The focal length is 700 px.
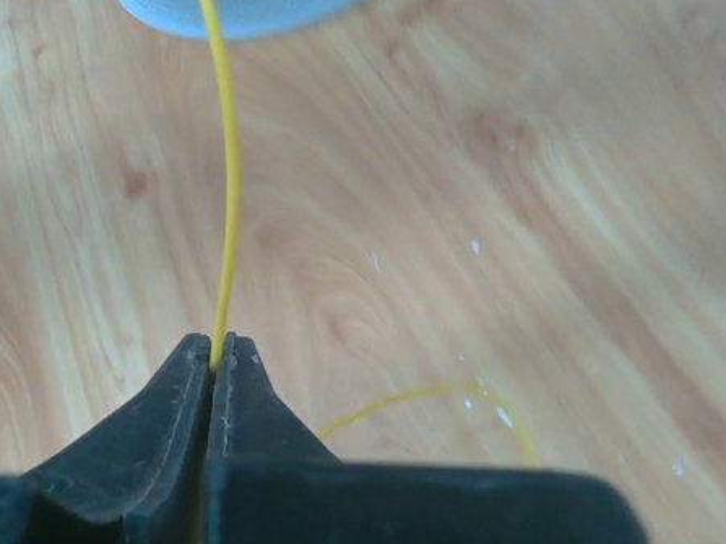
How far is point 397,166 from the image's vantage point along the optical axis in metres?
0.314

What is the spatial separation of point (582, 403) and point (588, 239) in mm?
66

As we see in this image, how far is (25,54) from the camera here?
0.384m

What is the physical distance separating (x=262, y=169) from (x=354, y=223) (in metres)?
0.054

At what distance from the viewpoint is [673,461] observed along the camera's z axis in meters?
0.247

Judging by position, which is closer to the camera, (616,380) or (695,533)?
(695,533)

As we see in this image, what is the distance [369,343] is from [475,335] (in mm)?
40

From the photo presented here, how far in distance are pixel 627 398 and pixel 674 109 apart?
127 millimetres

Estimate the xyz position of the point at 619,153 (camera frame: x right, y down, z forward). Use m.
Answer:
(0.101, -0.048, 0.303)

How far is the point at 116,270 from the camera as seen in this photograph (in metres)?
0.307

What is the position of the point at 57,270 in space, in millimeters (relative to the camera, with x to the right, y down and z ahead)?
(-144, -1, 311)

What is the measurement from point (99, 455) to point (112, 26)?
0.364 metres

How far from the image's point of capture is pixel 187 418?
0.093 m

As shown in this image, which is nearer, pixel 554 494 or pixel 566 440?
pixel 554 494

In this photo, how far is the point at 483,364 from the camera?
26.9cm

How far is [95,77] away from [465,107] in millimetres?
200

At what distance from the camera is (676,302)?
0.272 metres

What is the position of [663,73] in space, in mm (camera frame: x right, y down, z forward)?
(124, -84, 319)

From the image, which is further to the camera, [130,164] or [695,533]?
[130,164]

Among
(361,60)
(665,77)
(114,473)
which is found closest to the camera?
(114,473)

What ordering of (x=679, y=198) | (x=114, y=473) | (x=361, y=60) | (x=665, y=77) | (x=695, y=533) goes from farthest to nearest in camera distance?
1. (x=361, y=60)
2. (x=665, y=77)
3. (x=679, y=198)
4. (x=695, y=533)
5. (x=114, y=473)

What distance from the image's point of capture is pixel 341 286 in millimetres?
290

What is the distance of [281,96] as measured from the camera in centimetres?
34.1
